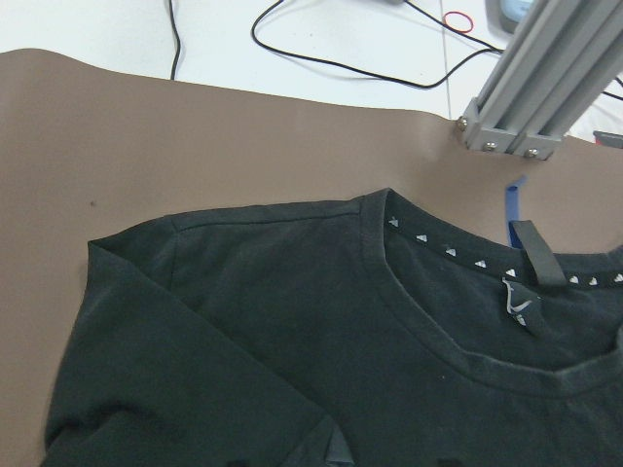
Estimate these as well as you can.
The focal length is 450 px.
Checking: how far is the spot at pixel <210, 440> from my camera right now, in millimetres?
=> 224
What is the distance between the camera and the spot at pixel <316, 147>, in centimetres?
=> 32.9
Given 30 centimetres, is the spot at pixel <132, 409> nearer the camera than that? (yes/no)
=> Yes.
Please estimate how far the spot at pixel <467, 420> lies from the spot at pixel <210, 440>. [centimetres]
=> 13.5
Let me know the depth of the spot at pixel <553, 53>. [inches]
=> 10.4
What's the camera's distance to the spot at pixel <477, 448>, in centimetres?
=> 23.8
